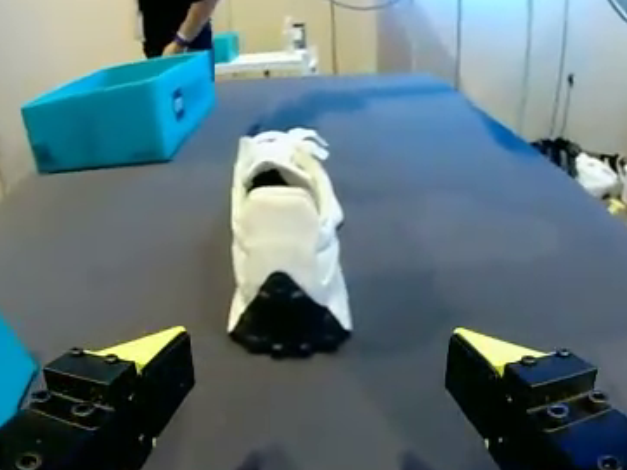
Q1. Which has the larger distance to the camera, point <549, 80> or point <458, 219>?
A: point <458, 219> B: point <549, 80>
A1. B

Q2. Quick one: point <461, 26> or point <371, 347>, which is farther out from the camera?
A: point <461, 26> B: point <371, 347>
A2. A

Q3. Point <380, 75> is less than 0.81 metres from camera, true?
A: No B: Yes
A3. A

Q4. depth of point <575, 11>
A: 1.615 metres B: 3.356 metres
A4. A

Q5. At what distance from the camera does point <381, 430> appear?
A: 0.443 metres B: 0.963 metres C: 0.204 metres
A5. C

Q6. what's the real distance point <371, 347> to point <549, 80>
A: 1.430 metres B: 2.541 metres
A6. B

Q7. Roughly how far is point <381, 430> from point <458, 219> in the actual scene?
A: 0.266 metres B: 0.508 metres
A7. A

